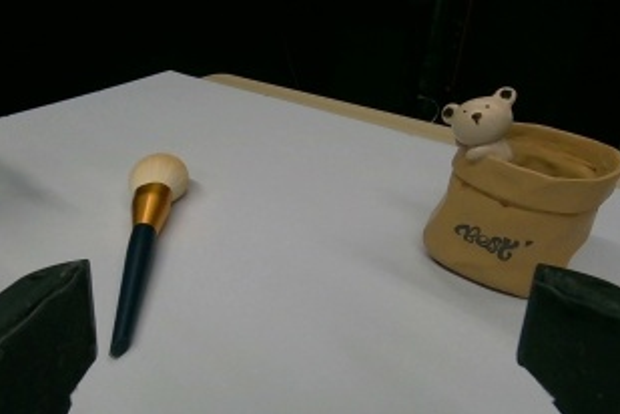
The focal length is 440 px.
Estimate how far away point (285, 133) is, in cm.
45.0
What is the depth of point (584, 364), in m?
0.069
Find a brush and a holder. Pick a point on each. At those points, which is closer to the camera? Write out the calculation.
Brush: at (141, 242), depth ≈ 27.6 cm
Holder: at (528, 214), depth ≈ 21.7 cm
Depths: 21.7 < 27.6
Closer to the camera: holder
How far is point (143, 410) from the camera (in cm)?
19.6
